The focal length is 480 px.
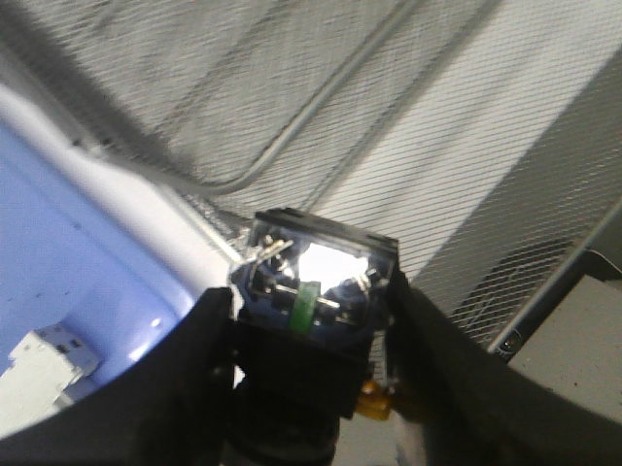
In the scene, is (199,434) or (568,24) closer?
(199,434)

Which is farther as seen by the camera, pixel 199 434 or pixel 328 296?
pixel 328 296

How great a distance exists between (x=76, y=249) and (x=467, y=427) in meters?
0.348

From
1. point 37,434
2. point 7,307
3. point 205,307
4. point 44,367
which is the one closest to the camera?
point 37,434

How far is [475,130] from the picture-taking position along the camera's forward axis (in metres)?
0.357

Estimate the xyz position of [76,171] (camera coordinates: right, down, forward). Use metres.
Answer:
(-0.178, -0.030, 0.363)

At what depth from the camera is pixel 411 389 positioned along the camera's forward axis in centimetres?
9.5

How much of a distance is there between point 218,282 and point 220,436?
0.256 metres

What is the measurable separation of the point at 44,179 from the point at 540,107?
359 mm

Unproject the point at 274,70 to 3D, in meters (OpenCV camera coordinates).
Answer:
(-0.028, -0.105, 0.356)

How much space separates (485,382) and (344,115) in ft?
1.011

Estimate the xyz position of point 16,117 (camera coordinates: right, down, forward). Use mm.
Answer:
(-226, -72, 368)

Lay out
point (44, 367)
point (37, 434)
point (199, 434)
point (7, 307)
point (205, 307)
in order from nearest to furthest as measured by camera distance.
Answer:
point (37, 434) < point (199, 434) < point (205, 307) < point (44, 367) < point (7, 307)

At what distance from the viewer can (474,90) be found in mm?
359

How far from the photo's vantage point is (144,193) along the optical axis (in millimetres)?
362

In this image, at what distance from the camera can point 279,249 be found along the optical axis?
11.4 centimetres

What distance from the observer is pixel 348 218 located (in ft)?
1.184

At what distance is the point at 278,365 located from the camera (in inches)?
4.28

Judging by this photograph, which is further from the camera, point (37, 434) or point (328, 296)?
point (328, 296)

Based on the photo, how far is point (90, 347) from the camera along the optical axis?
349 millimetres

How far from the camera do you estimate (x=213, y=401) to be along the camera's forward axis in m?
0.095

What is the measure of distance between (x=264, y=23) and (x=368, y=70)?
8.5 cm

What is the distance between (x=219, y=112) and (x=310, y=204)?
0.320 ft
